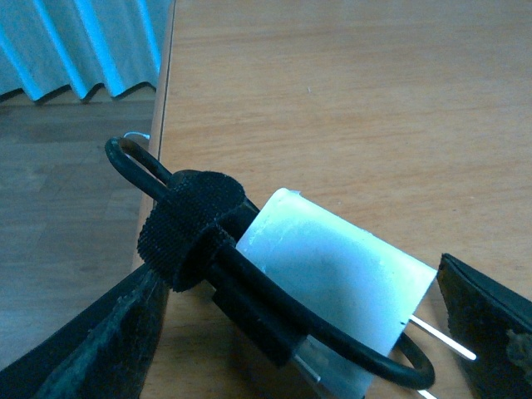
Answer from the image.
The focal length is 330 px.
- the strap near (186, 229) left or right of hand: Left
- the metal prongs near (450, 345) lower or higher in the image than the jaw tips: Lower
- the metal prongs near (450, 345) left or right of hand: Right
